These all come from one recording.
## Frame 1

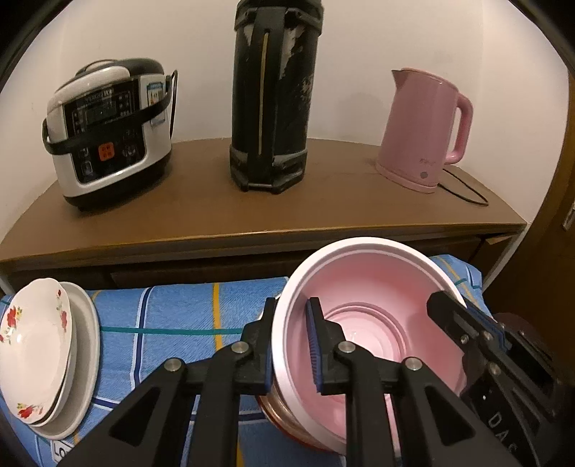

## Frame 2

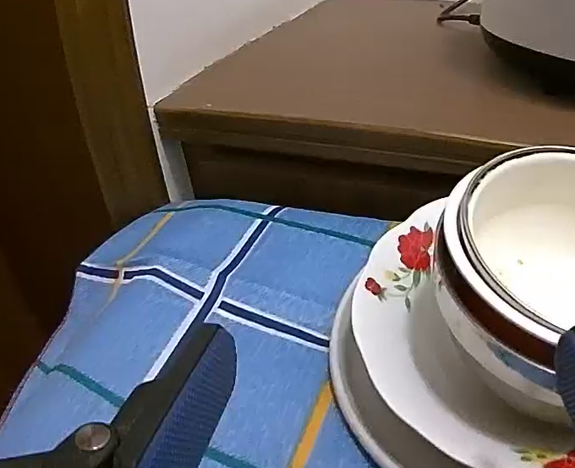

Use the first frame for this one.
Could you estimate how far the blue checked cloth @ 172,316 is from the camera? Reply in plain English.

Roughly 7.1 inches from the viewpoint.

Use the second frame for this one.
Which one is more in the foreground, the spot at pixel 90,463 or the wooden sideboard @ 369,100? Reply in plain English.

The spot at pixel 90,463 is nearer the lens.

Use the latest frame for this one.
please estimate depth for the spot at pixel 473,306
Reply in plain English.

6.2 inches or so.

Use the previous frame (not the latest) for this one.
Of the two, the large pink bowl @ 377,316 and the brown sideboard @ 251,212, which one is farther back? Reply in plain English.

It would be the brown sideboard.

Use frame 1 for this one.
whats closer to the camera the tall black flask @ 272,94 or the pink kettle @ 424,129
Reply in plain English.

The tall black flask is nearer.

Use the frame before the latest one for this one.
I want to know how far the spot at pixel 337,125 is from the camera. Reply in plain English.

The spot at pixel 337,125 sits about 21.0 inches away.

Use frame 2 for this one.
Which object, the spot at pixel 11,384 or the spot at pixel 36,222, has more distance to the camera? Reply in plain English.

The more distant is the spot at pixel 11,384.

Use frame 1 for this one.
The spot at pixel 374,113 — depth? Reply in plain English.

Maybe 20.4 inches.

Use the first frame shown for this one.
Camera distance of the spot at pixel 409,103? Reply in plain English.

That's 11.2 inches.

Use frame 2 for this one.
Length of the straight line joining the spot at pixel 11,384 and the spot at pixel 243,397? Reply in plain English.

Close to 17.0 inches.

